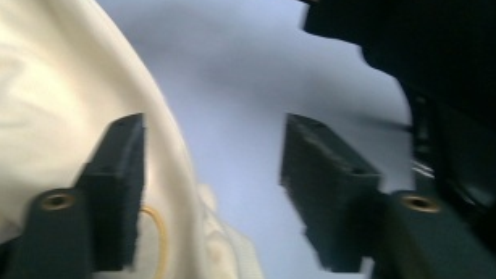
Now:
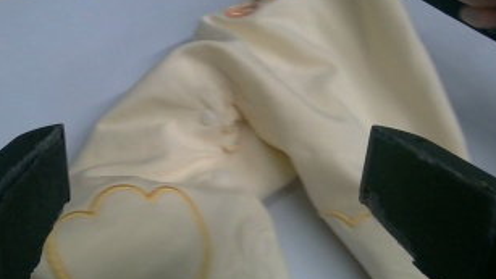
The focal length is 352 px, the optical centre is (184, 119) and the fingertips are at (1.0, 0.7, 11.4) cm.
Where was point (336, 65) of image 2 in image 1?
[25, 60]
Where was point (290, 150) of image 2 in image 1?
out of view
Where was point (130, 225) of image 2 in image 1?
out of view
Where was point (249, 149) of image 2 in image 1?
out of view
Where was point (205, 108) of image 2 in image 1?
out of view
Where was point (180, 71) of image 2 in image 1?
out of view
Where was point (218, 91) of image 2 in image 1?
out of view
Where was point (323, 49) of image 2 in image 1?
[10, 45]
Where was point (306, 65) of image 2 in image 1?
out of view
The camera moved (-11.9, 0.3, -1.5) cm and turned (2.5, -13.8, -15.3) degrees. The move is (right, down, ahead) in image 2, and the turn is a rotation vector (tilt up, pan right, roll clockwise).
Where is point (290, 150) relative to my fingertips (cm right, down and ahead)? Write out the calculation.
In image 1: out of view, so can't triangulate
Estimated depth ≈ 19.6 cm
Right of the camera = (x − centre x) × depth / focal length = (290 − 184) × 19.6 / 352 = 5.9 cm
Down from the camera = (y − centre y) × depth / focal length = (150 − 119) × 19.6 / 352 = 1.7 cm
Offset = (right, down, depth) − fingertips = (5.9, 1.7, 19.6) − (1.0, 0.7, 11.4) = (4.9, 1.0, 8.2) cm
Would the fingertips close on that exact spot? no
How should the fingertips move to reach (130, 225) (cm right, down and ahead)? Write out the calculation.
In image 1: out of view, so can't triangulate
Estimated depth ≈ 15.5 cm
Right of the camera = (x − centre x) × depth / focal length = (130 − 184) × 15.5 / 352 = -2.4 cm
Down from the camera = (y − centre y) × depth / focal length = (225 − 119) × 15.5 / 352 = 4.7 cm
Offset = (right, down, depth) − fingertips = (-2.4, 4.7, 15.5) − (1.0, 0.7, 11.4) = (-3.4, 4.0, 4.1) cm
Would the fingertips close on that exact spot? no
